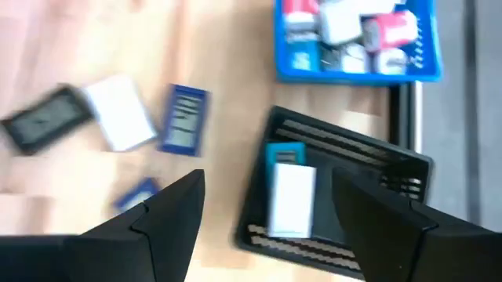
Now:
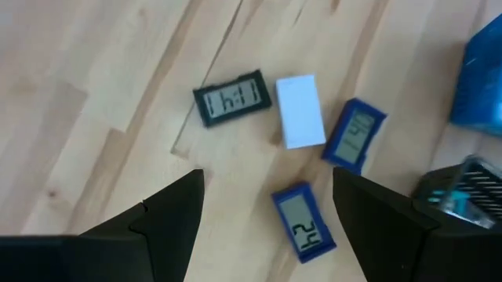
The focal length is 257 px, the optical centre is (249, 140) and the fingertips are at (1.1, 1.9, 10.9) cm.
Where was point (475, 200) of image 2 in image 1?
[310, 143]
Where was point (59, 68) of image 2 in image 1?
out of view
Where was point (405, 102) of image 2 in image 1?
[230, 75]
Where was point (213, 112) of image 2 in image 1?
[32, 137]
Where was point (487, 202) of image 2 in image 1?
[320, 144]
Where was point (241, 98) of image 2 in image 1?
[58, 116]
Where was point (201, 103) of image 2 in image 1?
[14, 132]
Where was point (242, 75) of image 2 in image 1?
[53, 93]
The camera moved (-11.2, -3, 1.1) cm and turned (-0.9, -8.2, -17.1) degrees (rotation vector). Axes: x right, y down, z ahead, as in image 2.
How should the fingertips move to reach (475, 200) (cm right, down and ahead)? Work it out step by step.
Same point in image 1: (310, 143)
Lens distortion: small
With the camera's turn undone = (310, 143) rotated by (0.9, 8.2, 17.1) degrees = (347, 163)
Shift in x = 347 - 475 = -128 px
Pixels from centre = 347 - 249 = 98 px
Depth = (focal length * move right - pixels from centre * move ahead) / shift = (257 * (-11.2) - 98 * 1.1) / (-128) = (-2878.4 - 107.8) / (-128) = -2986.2 / (-128) = 23.3 cm
Right of the camera ≈ 20.8 cm
Down from the camera ≈ 5.5 cm
Offset = (right, down, depth) - fingertips = (20.8, 5.5, 23.3) - (1.1, 1.9, 10.9) = (19.7, 3.6, 12.4) cm
Between the fingers? no
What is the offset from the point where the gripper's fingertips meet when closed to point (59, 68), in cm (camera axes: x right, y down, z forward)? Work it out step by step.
Same point in image 1: out of view, so can't triangulate
Depth by eye ≈ 22.9 cm
Right of the camera ≈ -17.2 cm
Down from the camera ≈ -6.5 cm
Offset = (right, down, depth) - fingertips = (-17.2, -6.5, 22.9) - (1.1, 1.9, 10.9) = (-18.3, -8.4, 12.0) cm
Between the fingers? no
